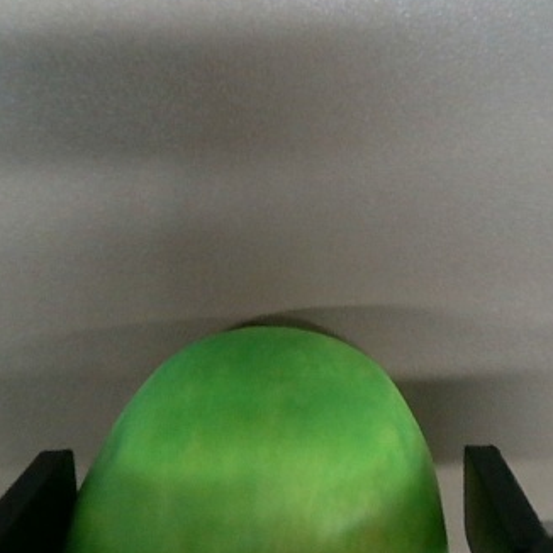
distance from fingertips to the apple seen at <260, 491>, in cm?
5.3 centimetres
